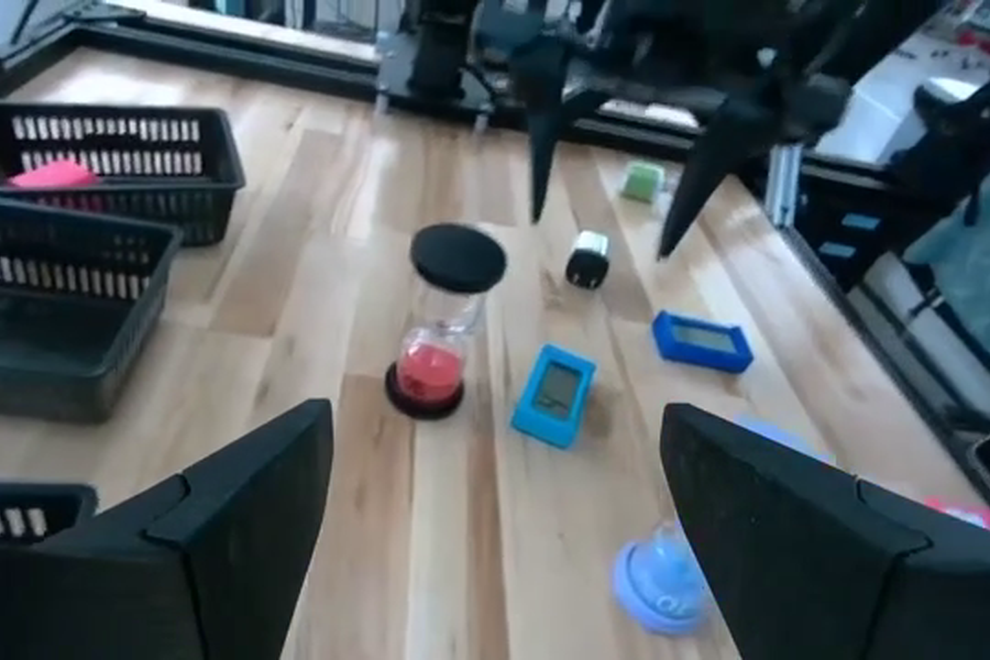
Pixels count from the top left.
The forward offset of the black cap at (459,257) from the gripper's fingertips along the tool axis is 17.7 cm.
